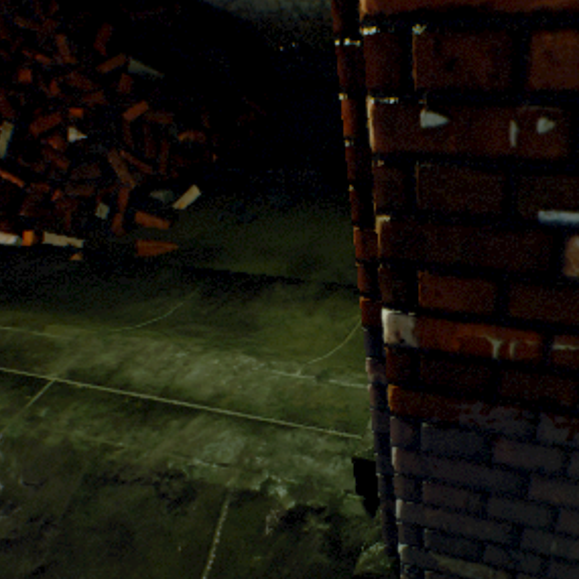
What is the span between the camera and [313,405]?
119 inches

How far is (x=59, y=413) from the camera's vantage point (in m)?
3.26

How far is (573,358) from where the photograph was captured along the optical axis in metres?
1.09

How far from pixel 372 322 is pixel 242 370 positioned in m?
1.80

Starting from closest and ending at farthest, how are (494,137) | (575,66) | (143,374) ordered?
(575,66), (494,137), (143,374)

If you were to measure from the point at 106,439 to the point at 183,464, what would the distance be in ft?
1.45

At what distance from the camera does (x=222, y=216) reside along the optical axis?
19.1 ft

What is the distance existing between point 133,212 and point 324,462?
13.1ft

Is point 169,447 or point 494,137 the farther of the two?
point 169,447

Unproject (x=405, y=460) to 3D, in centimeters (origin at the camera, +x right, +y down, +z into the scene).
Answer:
(26, 39, 141)

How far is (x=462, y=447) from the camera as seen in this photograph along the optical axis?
132 cm

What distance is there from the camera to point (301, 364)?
3.29m

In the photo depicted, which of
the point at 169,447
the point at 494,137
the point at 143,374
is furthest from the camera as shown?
the point at 143,374

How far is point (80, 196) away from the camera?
21.1 feet

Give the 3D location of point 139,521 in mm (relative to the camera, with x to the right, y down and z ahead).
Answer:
(-648, 1018, 2748)

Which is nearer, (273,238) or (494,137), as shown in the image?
(494,137)

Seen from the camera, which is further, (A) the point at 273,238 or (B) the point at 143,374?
(A) the point at 273,238

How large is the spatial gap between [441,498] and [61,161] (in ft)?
19.1

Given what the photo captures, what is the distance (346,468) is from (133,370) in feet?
4.46

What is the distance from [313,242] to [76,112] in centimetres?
272

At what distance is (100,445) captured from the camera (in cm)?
301

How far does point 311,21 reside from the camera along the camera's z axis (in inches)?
274

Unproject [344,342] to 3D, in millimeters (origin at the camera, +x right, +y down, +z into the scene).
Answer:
(333, 341, 3839)
